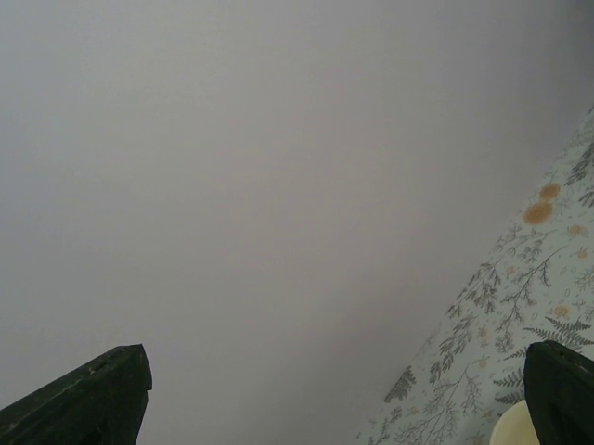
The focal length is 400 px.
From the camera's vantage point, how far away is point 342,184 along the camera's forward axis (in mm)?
468

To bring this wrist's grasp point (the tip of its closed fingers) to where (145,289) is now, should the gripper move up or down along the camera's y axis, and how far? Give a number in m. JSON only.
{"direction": "down", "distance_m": 0.033}

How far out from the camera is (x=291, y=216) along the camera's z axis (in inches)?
17.86

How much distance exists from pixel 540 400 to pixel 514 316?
1.466ft

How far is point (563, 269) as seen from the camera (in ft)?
1.503

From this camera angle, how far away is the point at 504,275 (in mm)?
518

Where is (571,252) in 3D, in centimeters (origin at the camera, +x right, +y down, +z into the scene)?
(33.5, 3.7, 46.3)

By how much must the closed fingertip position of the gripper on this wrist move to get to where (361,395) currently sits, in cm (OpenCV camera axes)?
(7.8, 19.7, 43.7)

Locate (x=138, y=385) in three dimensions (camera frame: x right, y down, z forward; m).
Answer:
(-0.036, 0.038, 0.095)

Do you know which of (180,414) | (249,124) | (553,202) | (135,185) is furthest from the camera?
(553,202)

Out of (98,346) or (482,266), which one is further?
(482,266)

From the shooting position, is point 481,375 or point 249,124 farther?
point 481,375

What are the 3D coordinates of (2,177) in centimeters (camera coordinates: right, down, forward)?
(-24.9, -3.8, 35.6)

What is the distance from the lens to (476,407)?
435 mm

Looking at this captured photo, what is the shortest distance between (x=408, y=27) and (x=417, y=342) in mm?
408

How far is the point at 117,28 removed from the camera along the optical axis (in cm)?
36.4

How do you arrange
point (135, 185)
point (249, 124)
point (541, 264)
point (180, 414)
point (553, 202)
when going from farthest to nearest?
1. point (553, 202)
2. point (541, 264)
3. point (180, 414)
4. point (249, 124)
5. point (135, 185)

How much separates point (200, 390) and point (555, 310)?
41.2cm

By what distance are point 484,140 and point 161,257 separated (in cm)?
43.4

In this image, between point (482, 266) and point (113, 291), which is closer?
point (113, 291)

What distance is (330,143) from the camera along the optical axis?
45.4cm

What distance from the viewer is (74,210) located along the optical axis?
379mm

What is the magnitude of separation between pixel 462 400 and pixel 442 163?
0.292 m

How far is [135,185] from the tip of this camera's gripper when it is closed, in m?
0.345

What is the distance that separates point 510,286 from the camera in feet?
1.637

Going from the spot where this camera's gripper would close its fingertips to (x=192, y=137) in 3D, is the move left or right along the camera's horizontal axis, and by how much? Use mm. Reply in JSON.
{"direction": "left", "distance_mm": 110}

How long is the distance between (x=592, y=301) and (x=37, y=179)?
562 millimetres
